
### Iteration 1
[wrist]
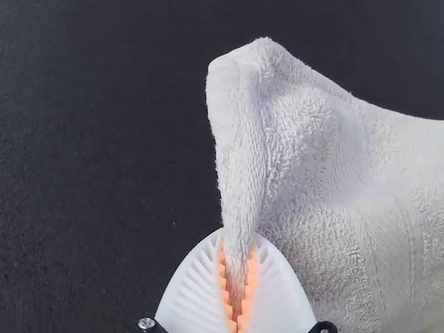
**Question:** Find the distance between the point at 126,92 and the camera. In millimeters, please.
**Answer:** 237 mm.


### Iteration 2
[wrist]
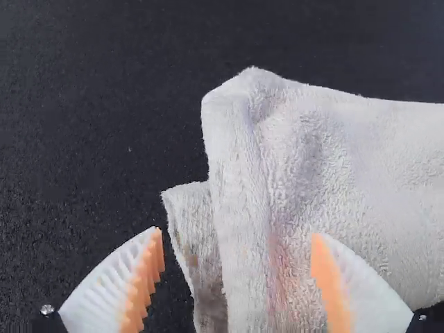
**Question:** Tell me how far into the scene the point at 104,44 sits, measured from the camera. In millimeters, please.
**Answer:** 184 mm.


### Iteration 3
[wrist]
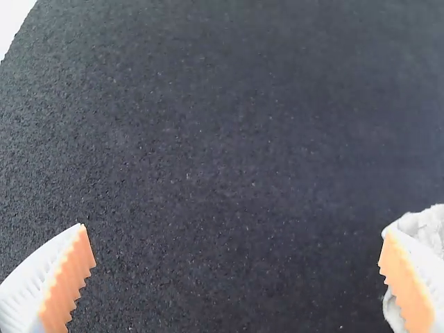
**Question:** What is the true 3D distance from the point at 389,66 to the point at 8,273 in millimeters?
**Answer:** 378 mm.

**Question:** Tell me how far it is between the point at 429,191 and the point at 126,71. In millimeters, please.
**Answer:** 256 mm.

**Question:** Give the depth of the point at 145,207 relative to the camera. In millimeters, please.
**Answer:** 217 mm.

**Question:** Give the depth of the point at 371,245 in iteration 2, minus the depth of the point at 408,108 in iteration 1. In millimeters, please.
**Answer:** -136 mm.

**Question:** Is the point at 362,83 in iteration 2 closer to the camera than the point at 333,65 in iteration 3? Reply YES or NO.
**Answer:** YES.

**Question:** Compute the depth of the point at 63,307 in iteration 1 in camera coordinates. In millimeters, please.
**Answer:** 172 mm.

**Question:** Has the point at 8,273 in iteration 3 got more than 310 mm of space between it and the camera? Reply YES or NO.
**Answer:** NO.

